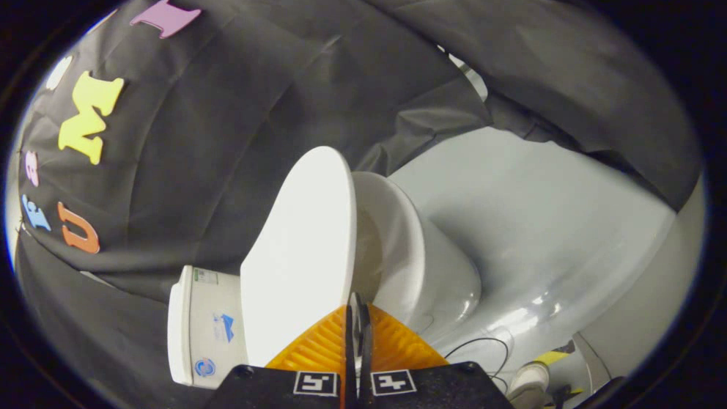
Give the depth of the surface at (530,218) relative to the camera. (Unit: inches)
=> I'd say 18 in.
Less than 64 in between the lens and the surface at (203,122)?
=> Yes.
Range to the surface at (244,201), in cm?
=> 92 cm, roughly.
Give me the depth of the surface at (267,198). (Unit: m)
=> The depth is 0.97 m.
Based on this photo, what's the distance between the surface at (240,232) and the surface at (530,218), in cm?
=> About 113 cm, straight-line.
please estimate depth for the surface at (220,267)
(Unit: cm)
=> About 108 cm.
